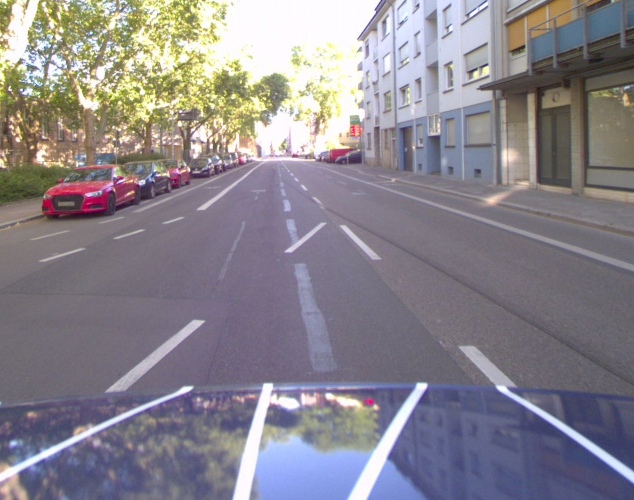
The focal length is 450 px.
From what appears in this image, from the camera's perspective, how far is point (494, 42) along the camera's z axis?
55.0 feet

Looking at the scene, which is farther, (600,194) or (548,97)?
(548,97)

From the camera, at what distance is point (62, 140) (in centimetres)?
4711

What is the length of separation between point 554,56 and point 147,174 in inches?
550

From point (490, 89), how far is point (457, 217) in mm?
7280

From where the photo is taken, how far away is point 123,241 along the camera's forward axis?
893 centimetres

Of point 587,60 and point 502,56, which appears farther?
point 502,56

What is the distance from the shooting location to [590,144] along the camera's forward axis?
13.2 m

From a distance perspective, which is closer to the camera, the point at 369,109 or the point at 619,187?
the point at 619,187

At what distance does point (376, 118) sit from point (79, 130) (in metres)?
36.4

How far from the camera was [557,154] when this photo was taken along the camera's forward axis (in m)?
14.7

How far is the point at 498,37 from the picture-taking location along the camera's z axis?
16955 mm

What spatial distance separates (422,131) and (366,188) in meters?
9.49

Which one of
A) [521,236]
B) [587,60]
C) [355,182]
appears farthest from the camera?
[355,182]

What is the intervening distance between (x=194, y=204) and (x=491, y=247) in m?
10.0

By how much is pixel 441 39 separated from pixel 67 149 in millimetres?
43488

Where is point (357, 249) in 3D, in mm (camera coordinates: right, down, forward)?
(662, -71, 7968)

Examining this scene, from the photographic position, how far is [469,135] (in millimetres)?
20853

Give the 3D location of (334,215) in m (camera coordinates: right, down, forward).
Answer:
(0.41, -0.96, 11.94)

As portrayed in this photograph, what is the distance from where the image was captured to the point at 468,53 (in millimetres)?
19656

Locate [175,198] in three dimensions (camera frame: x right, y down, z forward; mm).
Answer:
(-5567, -2010, 17286)

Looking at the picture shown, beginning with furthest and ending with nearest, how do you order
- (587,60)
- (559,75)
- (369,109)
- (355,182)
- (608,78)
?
(369,109) → (355,182) → (559,75) → (608,78) → (587,60)

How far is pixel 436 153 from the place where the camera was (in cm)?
2634
